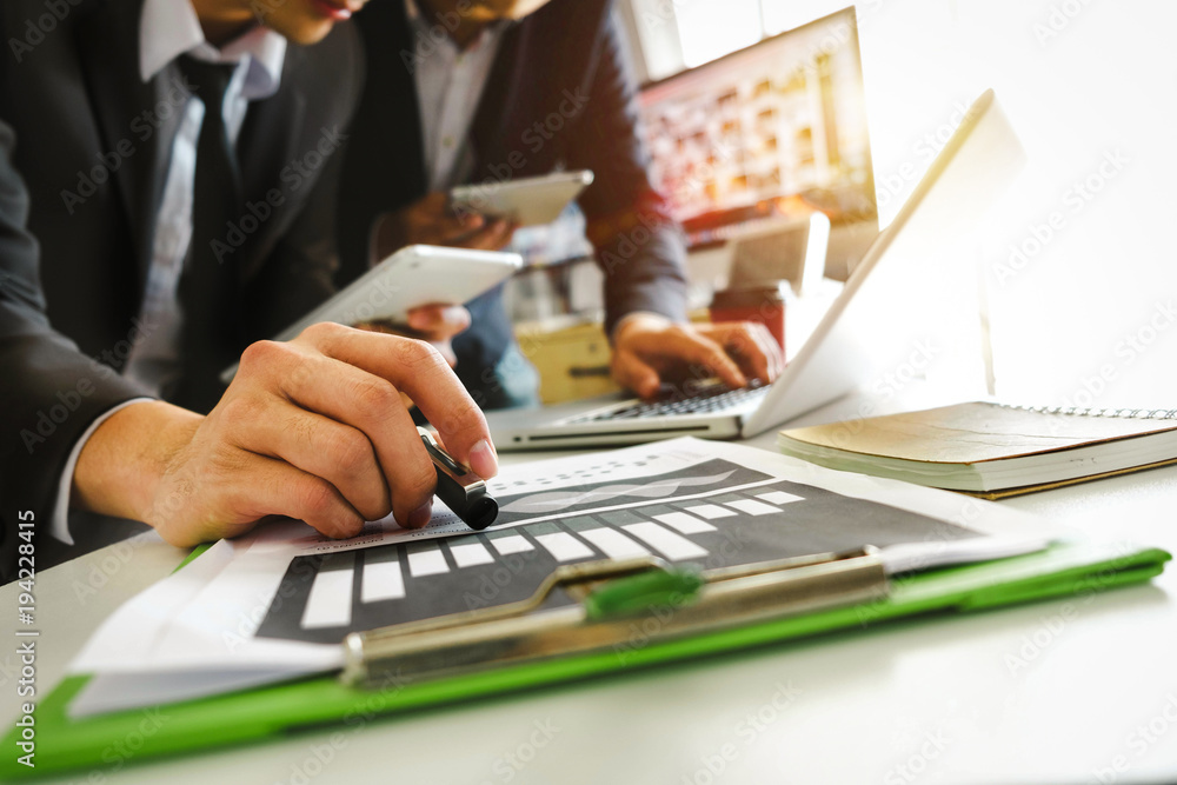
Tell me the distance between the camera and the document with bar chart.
~20.7 cm

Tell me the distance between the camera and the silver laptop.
~34.4 cm

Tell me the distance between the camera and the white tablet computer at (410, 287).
~43.7 cm

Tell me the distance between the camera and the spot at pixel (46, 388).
~33.2 cm

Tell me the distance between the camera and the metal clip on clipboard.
~15.4 cm

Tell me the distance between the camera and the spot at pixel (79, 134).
~49.1 cm

